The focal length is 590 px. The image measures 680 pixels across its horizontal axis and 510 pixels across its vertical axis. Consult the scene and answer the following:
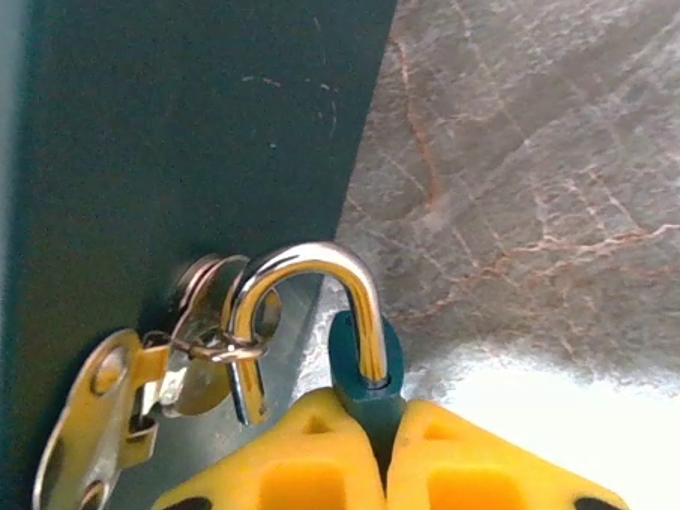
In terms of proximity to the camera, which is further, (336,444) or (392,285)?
(392,285)

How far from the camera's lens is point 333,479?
0.073 m

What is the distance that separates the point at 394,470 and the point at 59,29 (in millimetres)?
57

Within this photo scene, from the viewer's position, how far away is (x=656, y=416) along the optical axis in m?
0.101

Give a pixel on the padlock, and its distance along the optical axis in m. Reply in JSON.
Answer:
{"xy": [361, 366], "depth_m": 0.088}

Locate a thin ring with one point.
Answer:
(230, 344)

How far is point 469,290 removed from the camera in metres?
0.108

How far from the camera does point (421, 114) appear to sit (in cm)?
10.2

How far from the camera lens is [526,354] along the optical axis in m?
0.107

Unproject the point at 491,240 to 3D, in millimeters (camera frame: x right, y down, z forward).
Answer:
(27, -3, 103)

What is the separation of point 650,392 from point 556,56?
6.0 cm

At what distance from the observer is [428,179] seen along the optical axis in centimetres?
10.5

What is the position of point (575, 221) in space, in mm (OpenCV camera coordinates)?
(40, -6, 97)

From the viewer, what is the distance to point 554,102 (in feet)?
0.305

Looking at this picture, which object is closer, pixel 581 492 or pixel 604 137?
pixel 581 492

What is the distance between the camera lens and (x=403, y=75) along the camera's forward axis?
101 millimetres

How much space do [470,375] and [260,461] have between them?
0.167 feet

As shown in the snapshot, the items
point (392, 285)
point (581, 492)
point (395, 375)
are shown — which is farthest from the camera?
point (392, 285)
